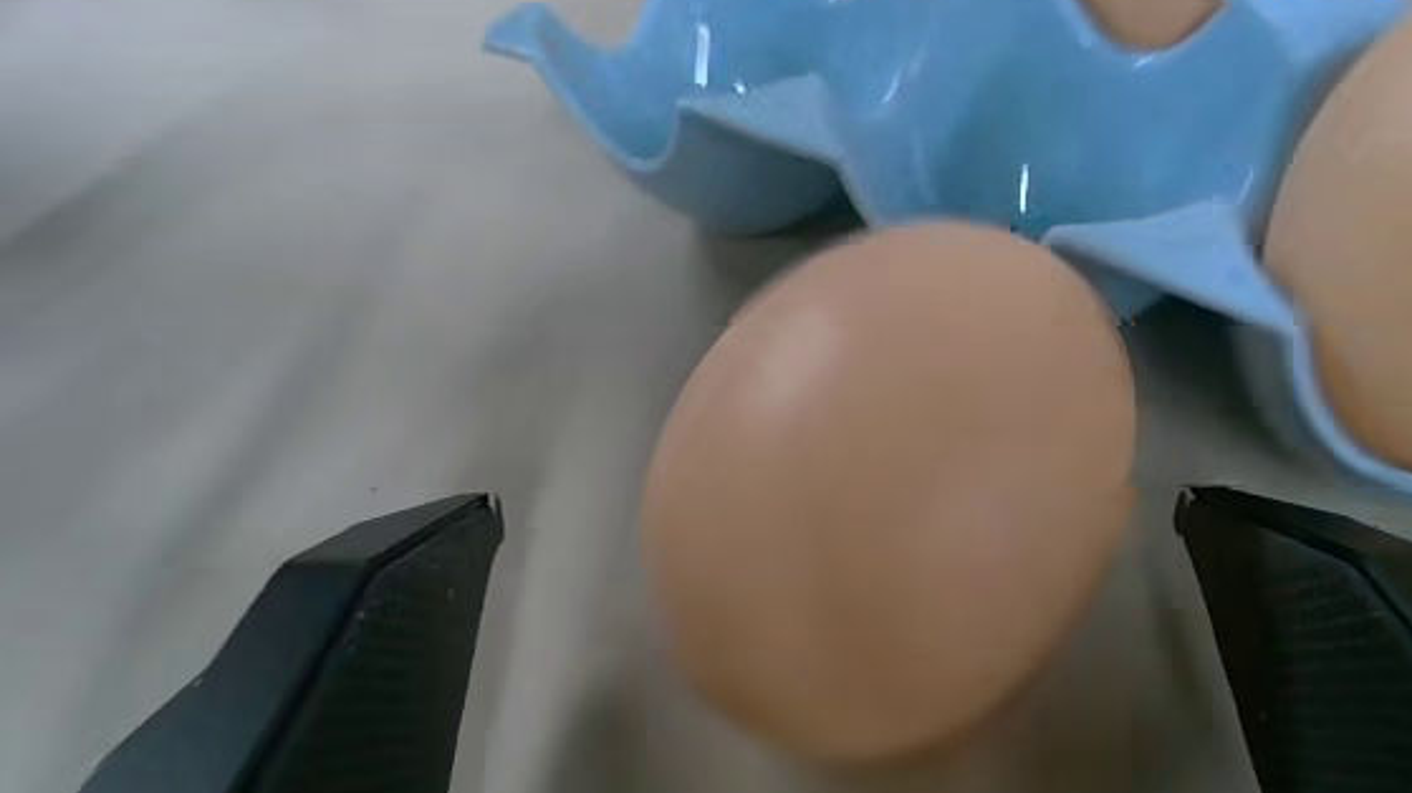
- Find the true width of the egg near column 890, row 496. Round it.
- Close to 4 centimeters.
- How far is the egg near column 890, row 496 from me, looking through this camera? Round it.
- Roughly 8 centimeters from the viewpoint.
